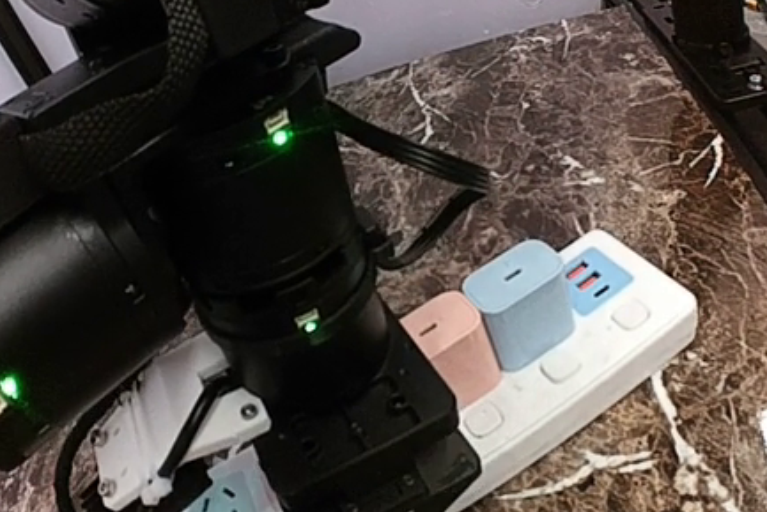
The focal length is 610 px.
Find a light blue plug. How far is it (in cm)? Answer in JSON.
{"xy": [519, 293], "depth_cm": 24.5}
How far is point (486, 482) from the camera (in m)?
0.24
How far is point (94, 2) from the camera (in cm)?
11.5
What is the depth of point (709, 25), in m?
0.41
